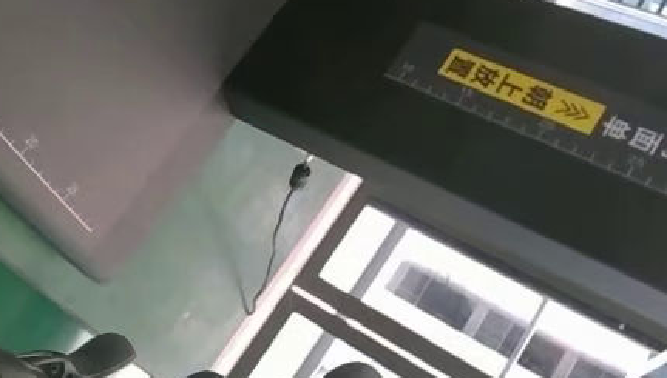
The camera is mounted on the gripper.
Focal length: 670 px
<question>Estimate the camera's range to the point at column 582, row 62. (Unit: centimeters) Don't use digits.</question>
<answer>thirty-five centimetres</answer>
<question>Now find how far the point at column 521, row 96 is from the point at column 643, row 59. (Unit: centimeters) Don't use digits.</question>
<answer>six centimetres</answer>
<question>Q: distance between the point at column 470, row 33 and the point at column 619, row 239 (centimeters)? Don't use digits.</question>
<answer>thirteen centimetres</answer>
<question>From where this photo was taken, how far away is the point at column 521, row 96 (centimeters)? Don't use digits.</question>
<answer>thirty-four centimetres</answer>
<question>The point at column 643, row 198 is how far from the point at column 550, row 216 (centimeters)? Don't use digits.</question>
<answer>four centimetres</answer>
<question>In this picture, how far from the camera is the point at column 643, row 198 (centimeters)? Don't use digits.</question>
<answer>thirty-two centimetres</answer>
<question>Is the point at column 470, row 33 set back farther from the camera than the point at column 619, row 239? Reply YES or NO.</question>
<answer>YES</answer>
